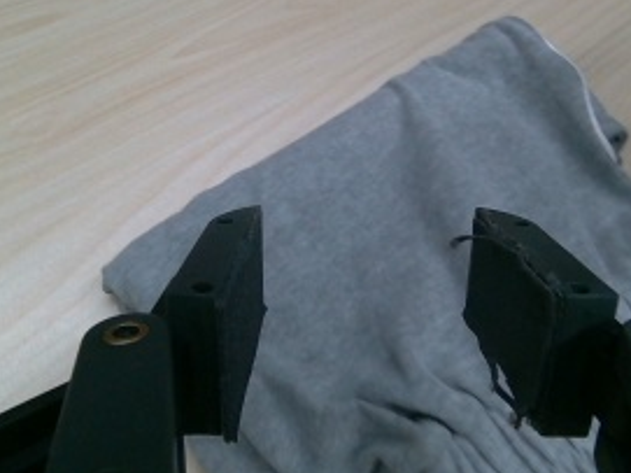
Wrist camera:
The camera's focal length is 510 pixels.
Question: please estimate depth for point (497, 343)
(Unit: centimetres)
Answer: 9.3

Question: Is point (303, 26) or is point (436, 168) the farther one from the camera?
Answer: point (303, 26)

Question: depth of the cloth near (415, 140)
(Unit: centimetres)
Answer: 22.0

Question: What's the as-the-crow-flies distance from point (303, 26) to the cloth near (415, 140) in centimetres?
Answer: 10.9

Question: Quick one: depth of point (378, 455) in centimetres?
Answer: 16.0

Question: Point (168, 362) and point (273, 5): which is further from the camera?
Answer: point (273, 5)

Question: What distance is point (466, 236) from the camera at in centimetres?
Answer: 19.2

